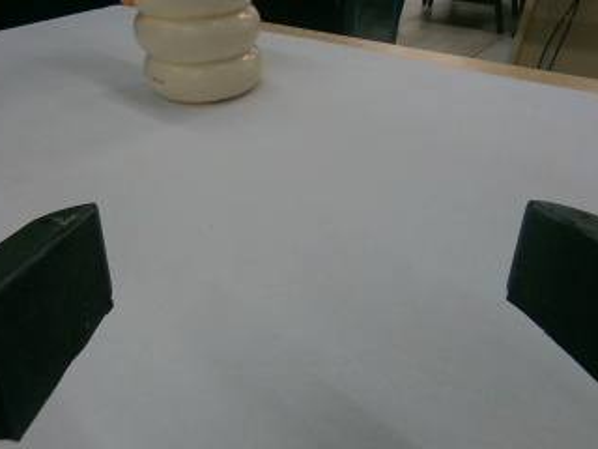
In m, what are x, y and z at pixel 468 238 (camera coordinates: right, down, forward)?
(0.082, 0.007, 0.202)

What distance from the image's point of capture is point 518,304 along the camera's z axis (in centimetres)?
9.0

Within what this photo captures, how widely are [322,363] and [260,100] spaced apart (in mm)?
250

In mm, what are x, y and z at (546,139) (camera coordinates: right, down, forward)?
(166, -57, 278)

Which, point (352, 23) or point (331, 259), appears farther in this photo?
point (352, 23)

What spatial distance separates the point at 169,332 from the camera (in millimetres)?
160

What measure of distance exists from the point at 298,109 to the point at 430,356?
8.94 inches

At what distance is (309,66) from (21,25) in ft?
1.659

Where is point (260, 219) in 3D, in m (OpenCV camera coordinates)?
(-0.020, -0.003, 0.215)

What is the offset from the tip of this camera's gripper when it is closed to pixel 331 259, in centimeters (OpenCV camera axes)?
(1.2, 1.0, 7.9)

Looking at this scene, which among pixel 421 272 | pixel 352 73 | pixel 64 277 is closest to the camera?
pixel 64 277

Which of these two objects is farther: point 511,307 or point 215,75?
point 215,75

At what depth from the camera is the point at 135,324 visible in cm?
16.3

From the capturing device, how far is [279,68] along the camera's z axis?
0.400 metres

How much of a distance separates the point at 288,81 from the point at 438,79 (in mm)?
134

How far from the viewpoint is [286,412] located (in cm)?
13.5

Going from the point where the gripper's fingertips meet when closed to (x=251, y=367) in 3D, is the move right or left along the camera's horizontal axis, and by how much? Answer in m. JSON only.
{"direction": "left", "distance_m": 0.021}

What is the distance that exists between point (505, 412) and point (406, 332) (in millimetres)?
41

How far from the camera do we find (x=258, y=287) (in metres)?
0.178

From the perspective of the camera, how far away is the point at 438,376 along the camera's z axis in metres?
0.145

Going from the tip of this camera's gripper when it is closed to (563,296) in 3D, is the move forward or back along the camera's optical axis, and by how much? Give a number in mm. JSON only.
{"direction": "back", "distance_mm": 33}

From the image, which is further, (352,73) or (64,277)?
(352,73)

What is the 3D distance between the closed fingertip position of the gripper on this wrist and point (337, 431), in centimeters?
6.3

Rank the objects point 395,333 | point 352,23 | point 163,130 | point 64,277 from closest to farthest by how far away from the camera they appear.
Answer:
point 64,277 < point 395,333 < point 163,130 < point 352,23

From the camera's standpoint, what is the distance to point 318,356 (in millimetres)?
152

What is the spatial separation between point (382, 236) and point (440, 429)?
0.094m

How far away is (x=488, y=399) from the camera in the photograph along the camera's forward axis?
0.455 feet
